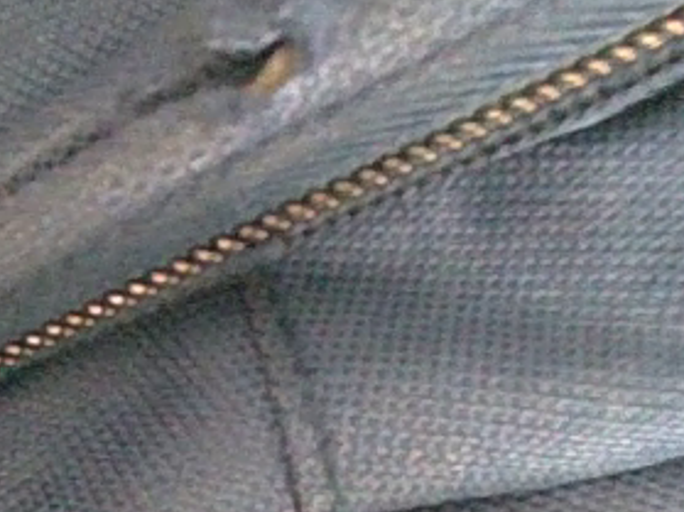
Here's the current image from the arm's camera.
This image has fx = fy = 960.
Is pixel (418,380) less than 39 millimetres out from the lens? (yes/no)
no
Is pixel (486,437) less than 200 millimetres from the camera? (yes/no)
yes
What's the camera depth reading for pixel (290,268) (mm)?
approximately 80 millimetres
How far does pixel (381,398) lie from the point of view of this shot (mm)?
approximately 75 millimetres
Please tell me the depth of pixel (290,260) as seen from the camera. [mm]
approximately 80 millimetres
